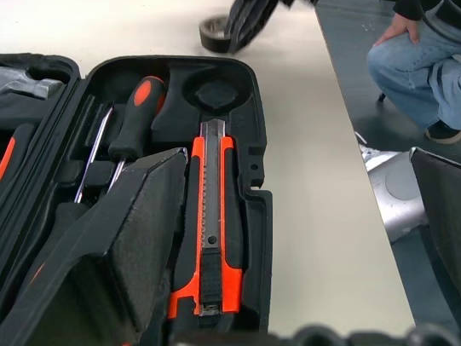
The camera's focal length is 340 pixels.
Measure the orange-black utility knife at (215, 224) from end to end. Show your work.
Real span ≈ 12.5 cm
Endpoints: (201, 327), (228, 137)
Span in the image = √((228 - 201)² + (327 - 137)²) = 192 px
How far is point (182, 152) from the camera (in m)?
0.100
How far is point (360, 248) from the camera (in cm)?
22.4
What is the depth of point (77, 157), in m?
0.234
